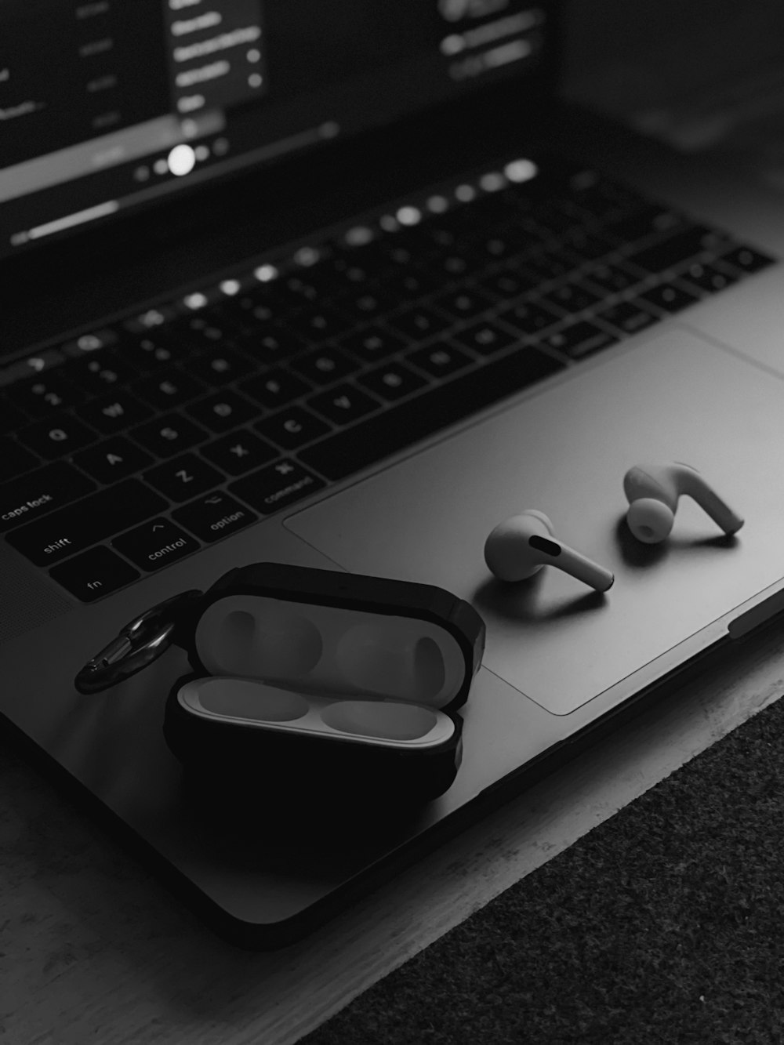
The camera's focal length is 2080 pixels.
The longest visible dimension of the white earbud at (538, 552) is one inch.
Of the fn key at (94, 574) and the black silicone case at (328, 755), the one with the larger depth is the fn key.
